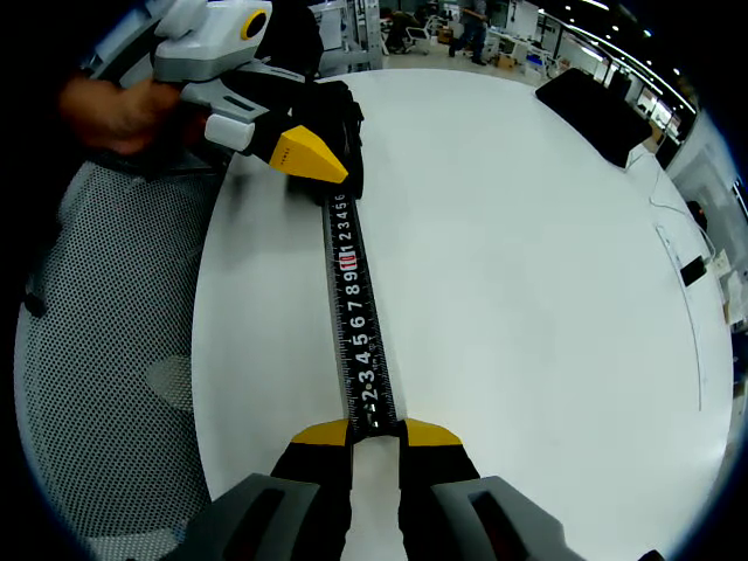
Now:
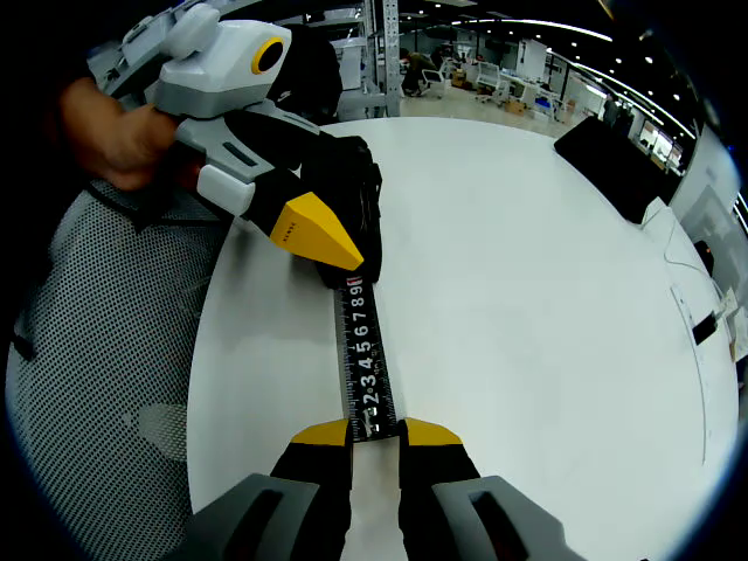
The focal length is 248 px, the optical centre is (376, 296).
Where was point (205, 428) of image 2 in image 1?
[207, 346]
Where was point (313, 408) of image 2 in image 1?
[308, 305]
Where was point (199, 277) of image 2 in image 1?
[198, 224]
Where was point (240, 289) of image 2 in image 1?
[238, 219]
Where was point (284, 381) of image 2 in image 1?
[281, 286]
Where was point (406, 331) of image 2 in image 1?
[389, 232]
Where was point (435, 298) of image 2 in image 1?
[414, 206]
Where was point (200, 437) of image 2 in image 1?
[203, 357]
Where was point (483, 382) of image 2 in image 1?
[463, 275]
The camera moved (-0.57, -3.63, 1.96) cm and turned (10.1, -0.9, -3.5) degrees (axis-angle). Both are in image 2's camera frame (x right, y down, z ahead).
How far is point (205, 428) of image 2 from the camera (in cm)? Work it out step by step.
Same point in image 1: (207, 346)
Lens distortion: too large to triangulate
Estimated depth ≈ 12.2 cm
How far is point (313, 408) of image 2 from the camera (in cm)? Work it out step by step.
Same point in image 1: (308, 305)
Lens distortion: too large to triangulate
Estimated depth ≈ 13.3 cm
